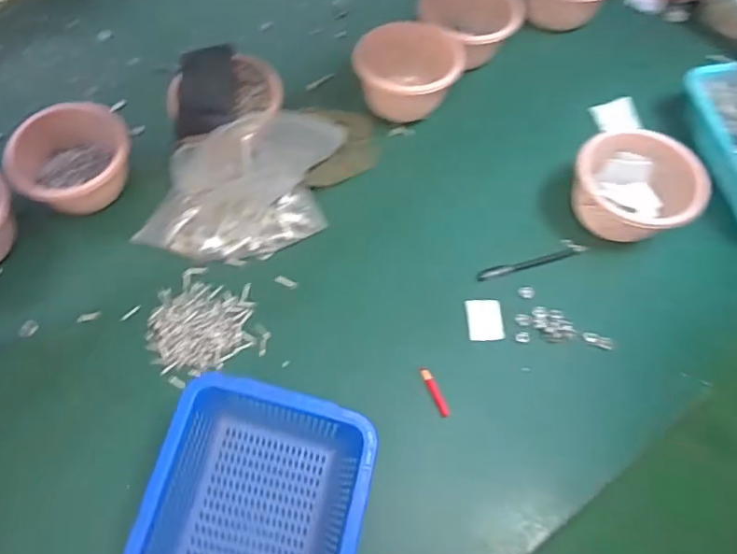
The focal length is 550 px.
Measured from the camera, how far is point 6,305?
658 millimetres

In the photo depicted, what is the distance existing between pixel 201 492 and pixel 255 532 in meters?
0.067

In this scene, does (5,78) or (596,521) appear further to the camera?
(596,521)

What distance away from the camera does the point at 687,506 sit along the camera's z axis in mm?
1287

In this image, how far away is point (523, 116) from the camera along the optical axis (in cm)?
91.3

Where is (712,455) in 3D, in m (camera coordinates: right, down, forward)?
(0.798, 0.418, 1.364)

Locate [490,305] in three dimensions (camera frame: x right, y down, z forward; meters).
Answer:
(0.152, 0.036, 0.713)

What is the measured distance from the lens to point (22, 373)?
0.622 metres

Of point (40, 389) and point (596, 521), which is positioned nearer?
point (40, 389)

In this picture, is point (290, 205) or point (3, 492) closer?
point (3, 492)

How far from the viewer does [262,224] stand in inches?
28.62

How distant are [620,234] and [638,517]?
818 mm

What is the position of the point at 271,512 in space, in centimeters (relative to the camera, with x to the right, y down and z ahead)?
(-10.2, 24.3, 55.9)

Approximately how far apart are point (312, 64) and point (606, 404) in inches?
27.62

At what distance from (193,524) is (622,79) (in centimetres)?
86.3

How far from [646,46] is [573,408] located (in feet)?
1.980

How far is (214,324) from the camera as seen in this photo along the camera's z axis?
2.175ft

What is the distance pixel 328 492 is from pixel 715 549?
3.601ft

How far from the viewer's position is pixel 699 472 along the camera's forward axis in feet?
4.369

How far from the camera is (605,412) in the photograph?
67.4 cm

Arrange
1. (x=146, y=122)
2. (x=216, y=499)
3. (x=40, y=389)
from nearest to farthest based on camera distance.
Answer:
(x=216, y=499), (x=40, y=389), (x=146, y=122)

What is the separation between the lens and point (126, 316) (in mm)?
669

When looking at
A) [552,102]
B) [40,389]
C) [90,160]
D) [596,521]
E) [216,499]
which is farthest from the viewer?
[596,521]
